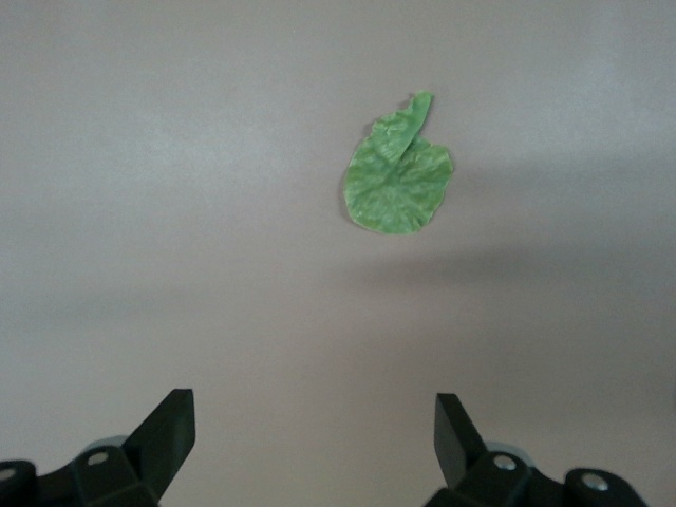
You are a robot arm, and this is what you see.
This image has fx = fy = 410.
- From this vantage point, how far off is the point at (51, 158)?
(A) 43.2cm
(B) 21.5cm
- (A)
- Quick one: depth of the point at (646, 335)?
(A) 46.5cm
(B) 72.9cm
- (A)
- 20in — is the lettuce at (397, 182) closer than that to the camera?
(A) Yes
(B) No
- (A)
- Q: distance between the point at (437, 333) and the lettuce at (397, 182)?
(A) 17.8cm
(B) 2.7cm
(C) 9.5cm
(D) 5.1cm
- (A)
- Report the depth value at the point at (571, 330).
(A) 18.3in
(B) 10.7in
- (A)
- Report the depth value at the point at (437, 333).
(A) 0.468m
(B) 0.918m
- (A)
